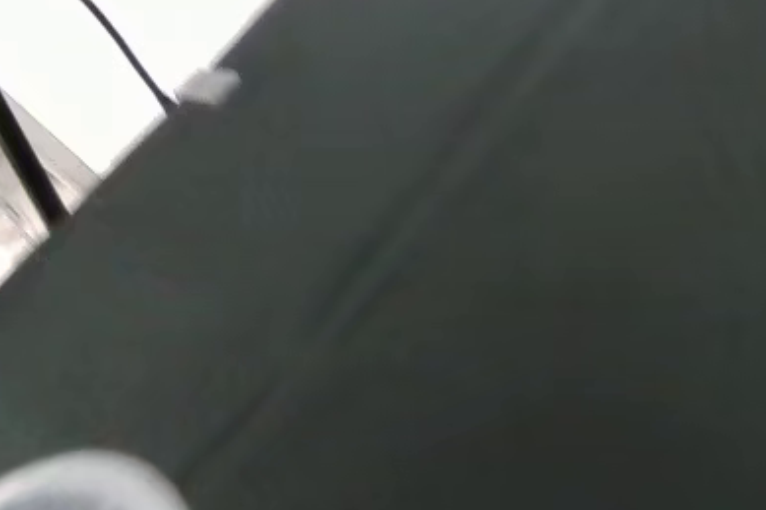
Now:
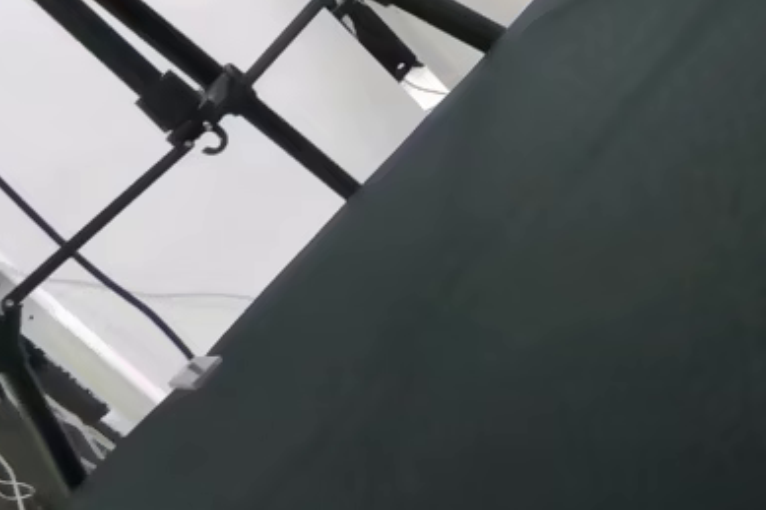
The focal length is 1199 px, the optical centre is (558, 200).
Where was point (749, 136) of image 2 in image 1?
out of view
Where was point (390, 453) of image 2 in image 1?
[519, 208]
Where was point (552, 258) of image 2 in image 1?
[653, 50]
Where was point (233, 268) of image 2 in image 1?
out of view
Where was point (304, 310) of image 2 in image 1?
[333, 42]
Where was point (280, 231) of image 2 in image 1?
out of view
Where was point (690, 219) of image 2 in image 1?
out of view
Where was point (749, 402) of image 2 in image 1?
out of view
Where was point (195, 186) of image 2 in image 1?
out of view
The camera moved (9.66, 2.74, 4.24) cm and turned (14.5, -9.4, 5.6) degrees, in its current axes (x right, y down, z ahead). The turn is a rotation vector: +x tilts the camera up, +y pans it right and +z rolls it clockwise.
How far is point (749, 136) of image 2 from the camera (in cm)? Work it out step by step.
Same point in image 1: out of view, so can't triangulate
Depth by eye: about 30.8 cm
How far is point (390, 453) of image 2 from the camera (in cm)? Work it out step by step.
Same point in image 1: (519, 208)
Lens distortion: small
Without the rotation = (519, 208) rotated by (-14.5, 9.4, -5.6) degrees = (736, 514)
Disparity in x = 736 - 390 = 346 px
Pixels from centre = 736 - 558 = 178 px
Depth = (focal length * move right - pixels from centre * move ahead) / disparity = (1199 * 9.66 - 178 * 4.24) / 346 = (11582.34 - 754.72) / 346 = 10827.62 / 346 = 31.3 cm
